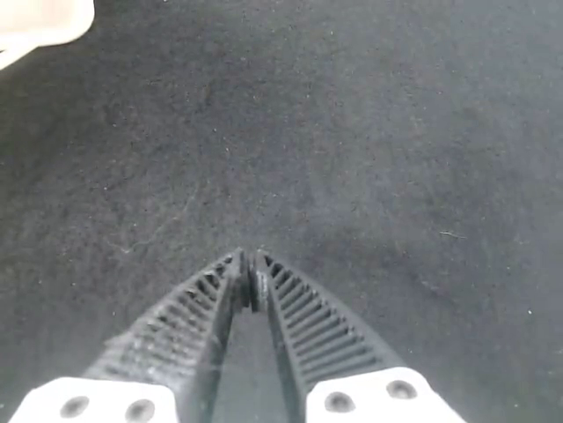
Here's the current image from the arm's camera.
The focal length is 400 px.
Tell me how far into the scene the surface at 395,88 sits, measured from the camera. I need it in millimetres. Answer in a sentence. It's roughly 209 mm from the lens.
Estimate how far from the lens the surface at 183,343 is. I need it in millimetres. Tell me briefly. Looks like 93 mm.
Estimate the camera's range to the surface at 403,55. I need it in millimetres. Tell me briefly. Maybe 216 mm.
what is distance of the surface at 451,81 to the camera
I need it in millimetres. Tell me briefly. 212 mm from the camera.
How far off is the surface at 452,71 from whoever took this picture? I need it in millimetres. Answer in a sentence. That's 215 mm.
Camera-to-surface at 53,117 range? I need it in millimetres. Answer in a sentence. The surface at 53,117 sits about 190 mm away.
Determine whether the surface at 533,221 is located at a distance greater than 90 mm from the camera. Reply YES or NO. YES
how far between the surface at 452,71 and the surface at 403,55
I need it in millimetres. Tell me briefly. Somewhere around 28 mm.
